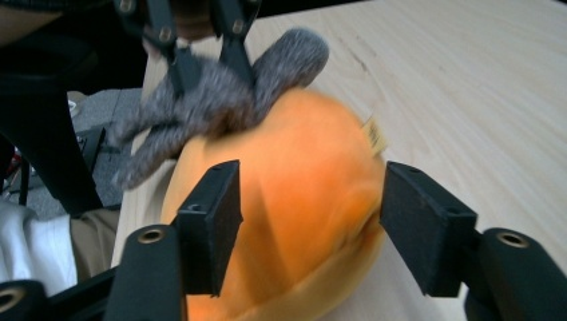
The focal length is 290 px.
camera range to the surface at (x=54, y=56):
30.7 cm
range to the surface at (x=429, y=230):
7.4 cm
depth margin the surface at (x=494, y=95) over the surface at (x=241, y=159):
15.7 cm
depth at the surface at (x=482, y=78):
31.4 cm
